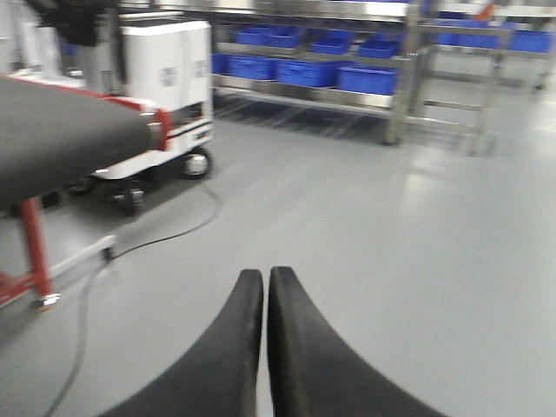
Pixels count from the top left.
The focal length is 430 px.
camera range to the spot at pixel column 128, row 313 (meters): 1.5
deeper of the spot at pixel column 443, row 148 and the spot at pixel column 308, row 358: spot at pixel column 443, row 148
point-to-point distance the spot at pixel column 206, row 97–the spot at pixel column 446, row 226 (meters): 1.4
